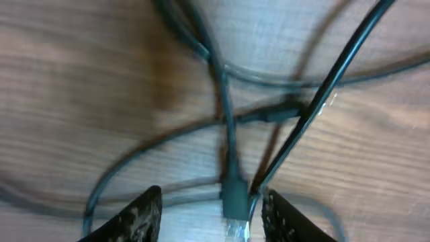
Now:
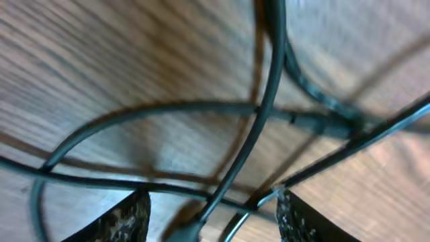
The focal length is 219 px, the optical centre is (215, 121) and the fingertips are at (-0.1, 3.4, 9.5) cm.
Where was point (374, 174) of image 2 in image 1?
[351, 141]
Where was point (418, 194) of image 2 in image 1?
[412, 143]
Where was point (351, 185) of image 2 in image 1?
[335, 157]
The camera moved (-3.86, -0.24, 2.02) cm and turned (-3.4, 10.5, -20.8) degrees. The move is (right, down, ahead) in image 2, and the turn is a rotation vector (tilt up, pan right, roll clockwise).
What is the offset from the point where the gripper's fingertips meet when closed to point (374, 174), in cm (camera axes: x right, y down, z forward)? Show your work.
In image 1: (351, 141)
Lens distortion: small
Corrected for the turn = (351, 141) rotated by (3.4, -10.5, 20.8) degrees = (289, 163)
Disparity in x = 289 - 374 = -85 px
Pixels from centre = 289 - 215 = 74 px
Depth = (focal length * move right - pixels from centre * move ahead) / disparity = (219 * (-3.86) - 74 * 2.02) / (-85) = (-845.34 - 149.48) / (-85) = -994.82 / (-85) = 11.7 cm
Right of the camera = (x - centre x) * depth / focal length = (374 - 215) * 11.7 / 219 = 8.5 cm
Down from the camera = (y - centre y) * depth / focal length = (174 - 121) * 11.7 / 219 = 2.8 cm
Offset = (right, down, depth) - fingertips = (8.5, 2.8, 11.7) - (-0.1, 3.4, 9.5) = (8.6, -0.6, 2.2) cm
Between the fingers? no
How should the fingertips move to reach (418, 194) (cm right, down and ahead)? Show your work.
In image 1: (412, 143)
Lens distortion: small
Corrected for the turn = (412, 143) rotated by (3.4, -10.5, 20.8) degrees = (333, 181)
Disparity in x = 333 - 418 = -85 px
Pixels from centre = 333 - 215 = 118 px
Depth = (focal length * move right - pixels from centre * move ahead) / disparity = (219 * (-3.86) - 118 * 2.02) / (-85) = (-845.34 - 238.36) / (-85) = -1083.7 / (-85) = 12.7 cm
Right of the camera = (x - centre x) * depth / focal length = (418 - 215) * 12.7 / 219 = 11.8 cm
Down from the camera = (y - centre y) * depth / focal length = (194 - 121) * 12.7 / 219 = 4.2 cm
Offset = (right, down, depth) - fingertips = (11.8, 4.2, 12.7) - (-0.1, 3.4, 9.5) = (11.9, 0.8, 3.2) cm
Between the fingers? no
